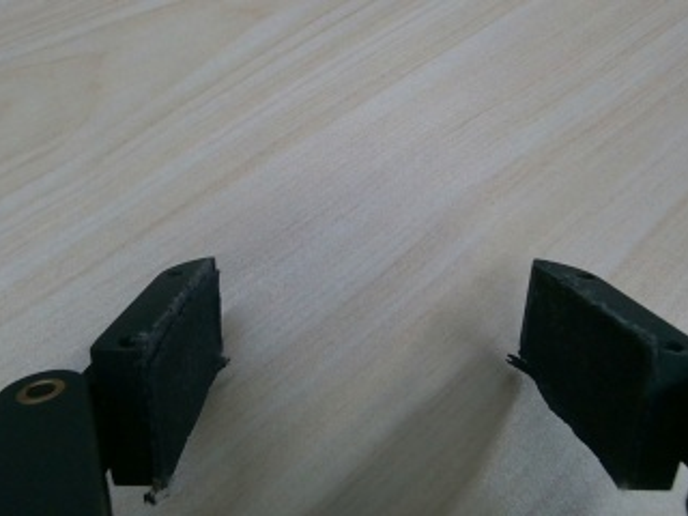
From where this photo was taken, how far away is pixel (424,235) (cm)? Digits only.
12.6

Which of the two, pixel (489,428) or pixel (590,418), is further from the camera?
pixel (489,428)

Pixel (82,185) and pixel (373,72): which one is nearer to the camera?
pixel (82,185)

Depth reading at pixel (663,207) (cm)? Digits only.
13.6

